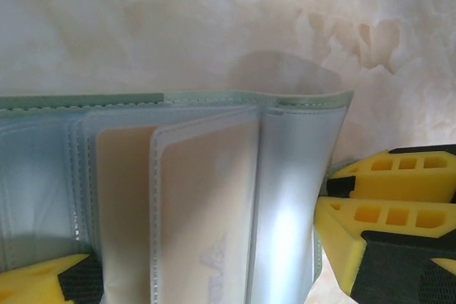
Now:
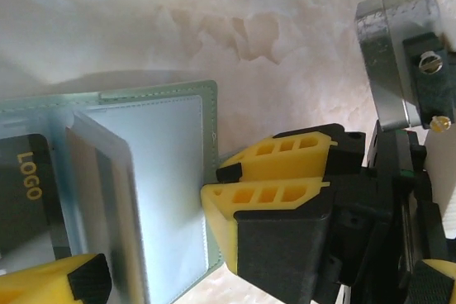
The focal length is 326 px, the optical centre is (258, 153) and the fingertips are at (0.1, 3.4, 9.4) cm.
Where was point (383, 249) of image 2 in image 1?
out of view
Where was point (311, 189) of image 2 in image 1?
[454, 218]
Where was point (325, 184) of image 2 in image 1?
out of view
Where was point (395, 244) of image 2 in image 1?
out of view
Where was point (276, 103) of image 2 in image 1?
[386, 115]
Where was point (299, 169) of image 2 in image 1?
[426, 192]
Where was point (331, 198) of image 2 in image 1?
out of view
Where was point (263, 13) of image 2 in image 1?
[387, 20]
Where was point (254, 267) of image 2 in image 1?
[373, 291]
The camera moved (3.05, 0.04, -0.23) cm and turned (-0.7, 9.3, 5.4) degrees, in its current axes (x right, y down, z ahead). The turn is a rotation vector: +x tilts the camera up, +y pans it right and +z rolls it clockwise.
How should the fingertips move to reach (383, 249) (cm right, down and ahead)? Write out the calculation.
In image 1: out of view, so can't triangulate
Depth: about 12.3 cm
Right of the camera = (x - centre x) * depth / focal length = (383 - 258) * 12.3 / 326 = 4.7 cm
Down from the camera = (y - centre y) * depth / focal length = (249 - 153) * 12.3 / 326 = 3.6 cm
From the fingertips = (right, down, depth) - fingertips = (4.7, 3.6, 12.3) - (0.1, 3.4, 9.4) = (4.6, 0.2, 2.9) cm
Between the fingers? no
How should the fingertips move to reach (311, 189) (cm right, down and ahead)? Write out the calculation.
In image 1: (454, 218)
Lens distortion: small
Without the rotation = (454, 218) rotated by (0.7, -9.3, -5.4) degrees = (392, 194)
Disparity in x = 392 - 311 = 81 px
Pixels from centre = 392 - 258 = 134 px
Depth = (focal length * move right - pixels from centre * move ahead) / disparity = (326 * 3.05 - 134 * (-0.23)) / 81 = (994.3 - (-30.82)) / 81 = 1025.12 / 81 = 12.7 cm
Right of the camera = (x - centre x) * depth / focal length = (311 - 258) * 12.7 / 326 = 2.1 cm
Down from the camera = (y - centre y) * depth / focal length = (189 - 153) * 12.7 / 326 = 1.4 cm
From the fingertips = (right, down, depth) - fingertips = (2.1, 1.4, 12.7) - (0.1, 3.4, 9.4) = (2.0, -2.0, 3.3) cm
Between the fingers? no
